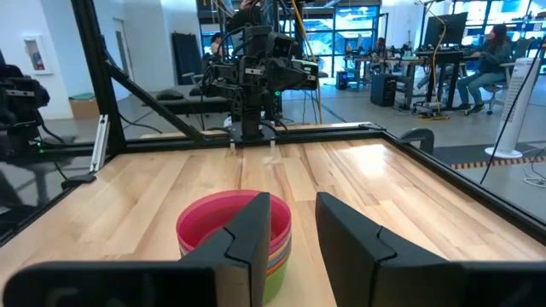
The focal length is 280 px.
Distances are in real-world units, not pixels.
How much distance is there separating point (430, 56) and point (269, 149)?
4.08m

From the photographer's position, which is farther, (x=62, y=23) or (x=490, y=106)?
(x=62, y=23)

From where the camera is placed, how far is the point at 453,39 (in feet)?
12.39

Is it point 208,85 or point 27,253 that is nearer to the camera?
point 27,253

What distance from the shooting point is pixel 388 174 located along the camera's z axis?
56.9cm

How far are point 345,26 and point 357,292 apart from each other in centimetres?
561.6

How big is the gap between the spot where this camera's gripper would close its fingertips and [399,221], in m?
0.36

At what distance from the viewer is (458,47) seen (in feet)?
12.44

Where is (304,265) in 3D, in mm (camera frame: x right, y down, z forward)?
(40, 133, 332)

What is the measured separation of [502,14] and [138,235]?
558.6 cm

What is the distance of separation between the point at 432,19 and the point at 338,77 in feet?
5.75

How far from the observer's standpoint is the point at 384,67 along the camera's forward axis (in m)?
4.66

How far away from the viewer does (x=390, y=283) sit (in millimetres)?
55

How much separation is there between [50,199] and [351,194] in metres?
0.55

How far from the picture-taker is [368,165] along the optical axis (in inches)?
24.36

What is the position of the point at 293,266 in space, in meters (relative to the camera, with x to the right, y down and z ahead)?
(0.027, 0.134, 0.331)

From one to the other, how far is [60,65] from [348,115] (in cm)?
483.9

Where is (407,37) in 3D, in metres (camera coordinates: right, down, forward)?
(2.427, -2.100, 4.865)

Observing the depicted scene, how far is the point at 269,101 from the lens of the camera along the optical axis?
720 mm

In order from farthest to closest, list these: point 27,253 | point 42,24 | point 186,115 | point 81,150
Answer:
point 42,24 > point 186,115 > point 81,150 > point 27,253

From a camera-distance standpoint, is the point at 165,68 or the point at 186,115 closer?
the point at 186,115

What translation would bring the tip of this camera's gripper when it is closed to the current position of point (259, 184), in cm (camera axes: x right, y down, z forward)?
(-3.2, 3.9, 43.2)

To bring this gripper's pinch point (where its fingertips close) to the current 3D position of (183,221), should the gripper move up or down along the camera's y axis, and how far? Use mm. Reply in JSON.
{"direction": "down", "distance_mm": 51}

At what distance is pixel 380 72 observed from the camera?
4.79 metres

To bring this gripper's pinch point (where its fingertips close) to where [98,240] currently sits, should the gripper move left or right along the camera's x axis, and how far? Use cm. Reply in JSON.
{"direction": "left", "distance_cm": 25.4}

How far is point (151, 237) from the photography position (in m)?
0.39

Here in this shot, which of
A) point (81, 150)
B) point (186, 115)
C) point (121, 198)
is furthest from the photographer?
point (186, 115)
